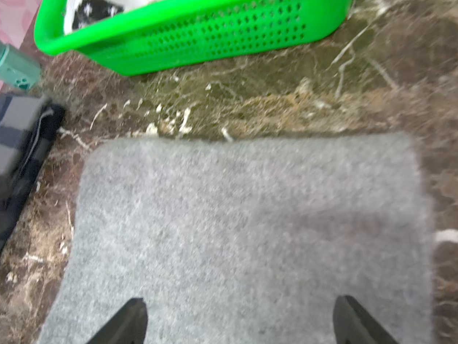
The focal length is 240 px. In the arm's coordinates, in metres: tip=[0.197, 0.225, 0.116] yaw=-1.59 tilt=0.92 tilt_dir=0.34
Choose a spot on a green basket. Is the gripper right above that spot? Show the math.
Green basket: pixel (284, 5)
Spot straight below the gripper: (290, 297)
Gap right in the image ~ 0.019 m, ignoring height (the point only appears left of the landing spot because of the viewpoint)
Gap up in the image ~ 0.197 m
Image right, in the arm's axes = (cos(yaw), sin(yaw)) = (cos(-1.59), sin(-1.59)) = (-0.019, -1.000)
Image up, in the arm's axes = (-sin(yaw), cos(yaw)) = (1.000, -0.019)
Move = gap right * image right + gap up * image up = 0.019 * (-0.019, -1.000) + 0.197 * (1.000, -0.019) = (0.197, -0.023) m
New position = tip + move = (0.197, 0.225) + (0.197, -0.023) = (0.394, 0.202) m
Distance to move = sqrt(0.197**2 + (-0.023)**2) = 0.198 m
Lined up (within 0.02 m)? 0.198 >= 0.02, so no
